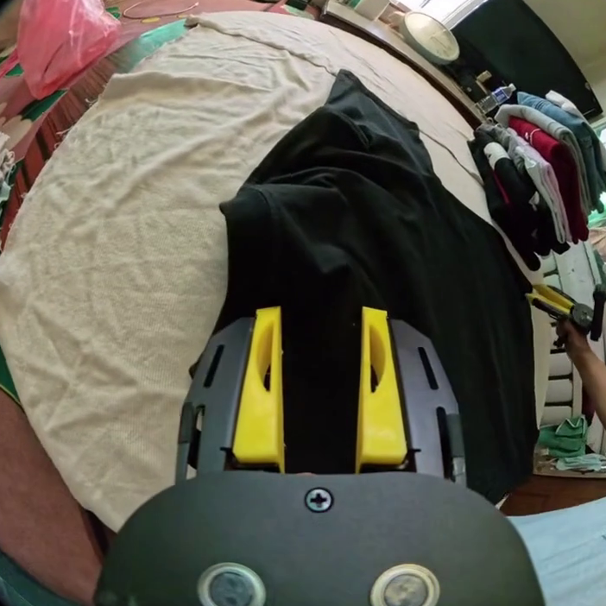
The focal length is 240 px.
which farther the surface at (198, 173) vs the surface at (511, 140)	The surface at (511, 140).
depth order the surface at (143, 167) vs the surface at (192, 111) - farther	The surface at (192, 111).
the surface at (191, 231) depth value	19.6 cm.
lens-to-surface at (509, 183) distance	44.0 cm.
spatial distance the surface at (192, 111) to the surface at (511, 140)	76.9 cm.
